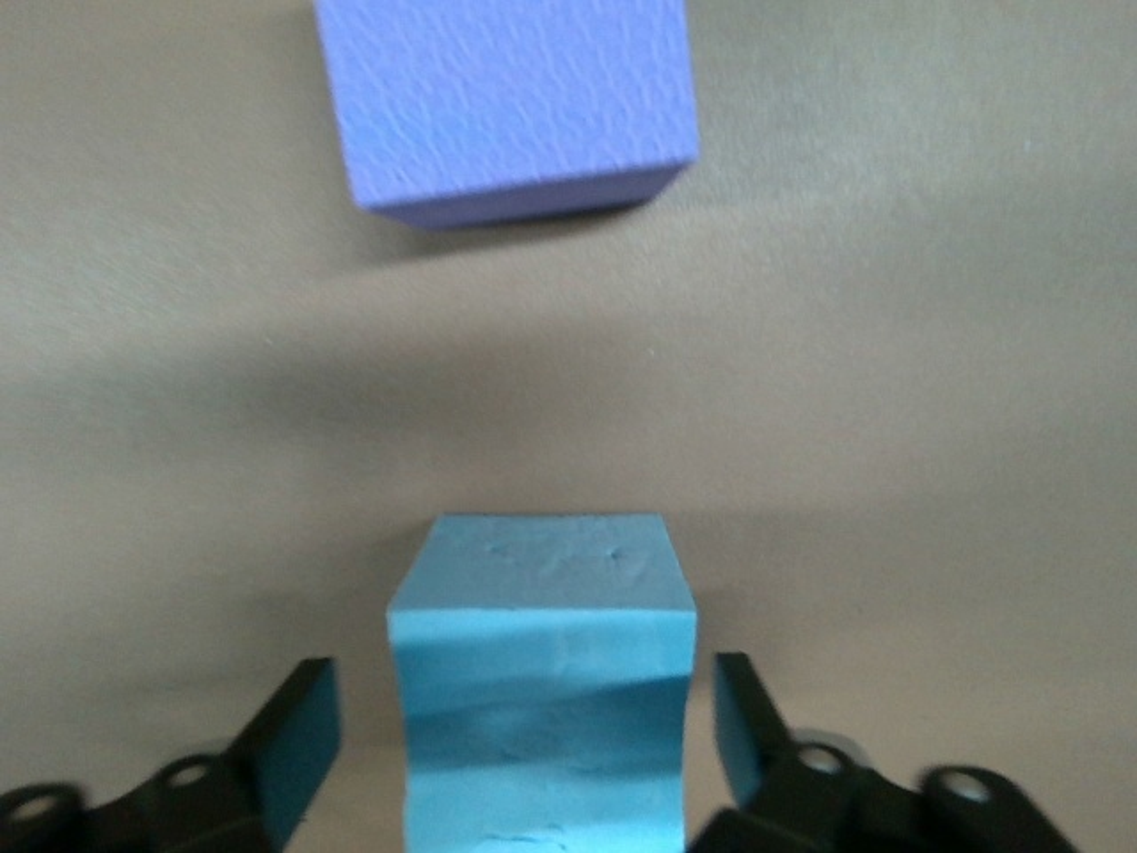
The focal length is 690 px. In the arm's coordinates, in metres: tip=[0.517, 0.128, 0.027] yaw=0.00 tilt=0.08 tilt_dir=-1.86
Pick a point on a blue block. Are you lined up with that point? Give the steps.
Blue block: pixel (539, 685)
Spot straight below the gripper: (527, 679)
Gap right in the image ≈ 0.005 m
Gap up in the image ≈ 0.015 m
Image right, in the arm's axes = (cos(yaw), sin(yaw)) = (cos(0.00), sin(0.00)) = (1.000, 0.000)
Image up, in the arm's axes = (-sin(yaw), cos(yaw)) = (0.000, 1.000)
Move = gap right * image right + gap up * image up = 0.005 * (1.000, 0.000) + 0.015 * (0.000, 1.000) = (0.005, 0.015) m
Goal = tip + move = (0.517, 0.128) + (0.005, 0.015) = (0.522, 0.143) m
Distance to move = sqrt(0.005^2 + 0.015^2) = 0.016 m
Lined up (within 0.02 m)? 0.016 < 0.02, so yes
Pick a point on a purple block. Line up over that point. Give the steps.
Purple block: pixel (503, 109)
Spot straight below the gripper: (527, 679)
Gap right in the image ≈ 0.001 m
Gap up in the image ≈ 0.120 m
Image right, in the arm's axes = (cos(yaw), sin(yaw)) = (cos(0.00), sin(0.00)) = (1.000, 0.000)
Image up, in the arm's axes = (-sin(yaw), cos(yaw)) = (0.000, 1.000)
Move = gap right * image right + gap up * image up = 0.001 * (1.000, 0.000) + 0.120 * (0.000, 1.000) = (0.001, 0.120) m
Goal = tip + move = (0.517, 0.128) + (0.001, 0.120) = (0.518, 0.248) m
Distance to move = sqrt(0.001^2 + 0.120^2) = 0.120 m
Lined up before moving (within 0.02 m)? 0.120 >= 0.02, so no
